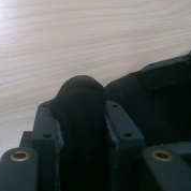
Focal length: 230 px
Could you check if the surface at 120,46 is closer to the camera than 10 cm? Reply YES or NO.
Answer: NO
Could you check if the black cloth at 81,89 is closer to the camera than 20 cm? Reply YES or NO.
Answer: YES
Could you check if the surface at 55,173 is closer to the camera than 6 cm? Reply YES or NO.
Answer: NO
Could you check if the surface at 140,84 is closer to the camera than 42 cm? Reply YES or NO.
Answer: YES
